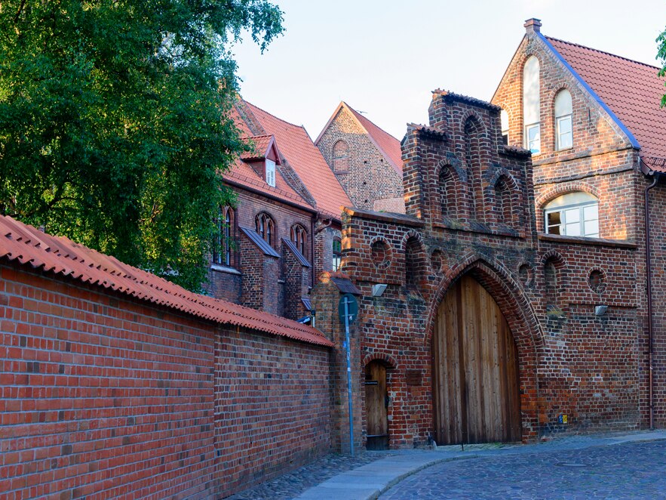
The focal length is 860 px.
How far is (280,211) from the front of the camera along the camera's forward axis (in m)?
36.7

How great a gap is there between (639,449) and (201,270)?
1034cm

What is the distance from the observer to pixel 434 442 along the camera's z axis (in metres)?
18.8

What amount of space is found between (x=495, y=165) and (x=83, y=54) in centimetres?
1003

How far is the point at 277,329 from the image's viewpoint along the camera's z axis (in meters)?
12.7

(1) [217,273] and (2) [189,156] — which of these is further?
(1) [217,273]

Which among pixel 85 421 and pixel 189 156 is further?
pixel 189 156

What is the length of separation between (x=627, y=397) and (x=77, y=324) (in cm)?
1875

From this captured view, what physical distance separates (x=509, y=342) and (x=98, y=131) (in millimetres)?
10983

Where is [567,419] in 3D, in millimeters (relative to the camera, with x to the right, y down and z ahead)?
(5709, 4122, 20955)

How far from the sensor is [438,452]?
1783 cm

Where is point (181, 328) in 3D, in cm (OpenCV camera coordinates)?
(-161, 83, 909)

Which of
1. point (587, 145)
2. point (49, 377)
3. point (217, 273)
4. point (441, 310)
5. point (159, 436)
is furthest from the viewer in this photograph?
point (217, 273)

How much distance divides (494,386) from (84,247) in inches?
580

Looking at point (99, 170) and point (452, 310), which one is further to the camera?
point (452, 310)

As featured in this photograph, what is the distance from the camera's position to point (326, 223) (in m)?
39.7

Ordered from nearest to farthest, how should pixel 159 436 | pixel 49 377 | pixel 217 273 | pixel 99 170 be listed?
pixel 49 377 < pixel 159 436 < pixel 99 170 < pixel 217 273

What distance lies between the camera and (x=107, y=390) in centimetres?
704

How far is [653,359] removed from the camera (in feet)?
74.9

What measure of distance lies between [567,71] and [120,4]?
13.8 m

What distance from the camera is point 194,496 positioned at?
9.25m

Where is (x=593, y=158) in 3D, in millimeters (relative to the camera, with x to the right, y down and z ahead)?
(7360, -2592, 24359)

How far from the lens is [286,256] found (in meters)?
36.5
